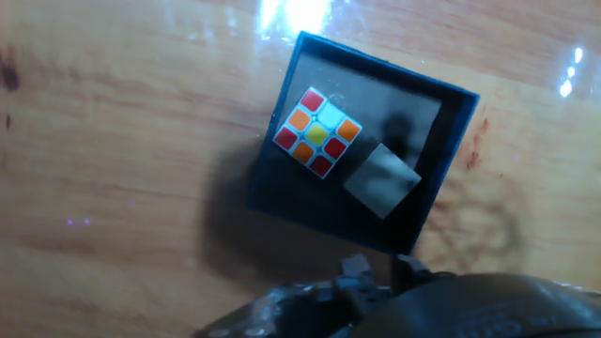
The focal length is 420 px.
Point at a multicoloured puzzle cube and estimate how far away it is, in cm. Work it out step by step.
Location: (315, 135)
Edge pixels: (291, 113), (343, 153)
Span in pixels = sqrt((343 - 291)^2 + (153 - 113)^2) = 66 px
True span ≈ 5.4 cm
Depth = focal length * true span / span in pixels = 420 * 5.4 / 66 = 34.4 cm
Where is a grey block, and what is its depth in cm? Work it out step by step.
Location: (385, 178)
Edge pixels: (363, 203), (401, 160)
Span in pixels = sqrt((401 - 363)^2 + (203 - 160)^2) = 57 px
True span ≈ 4.9 cm
Depth = focal length * true span / span in pixels = 420 * 4.9 / 57 = 36.1 cm
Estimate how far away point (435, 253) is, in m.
0.45
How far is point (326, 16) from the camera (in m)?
0.39
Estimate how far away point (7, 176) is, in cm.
40.9
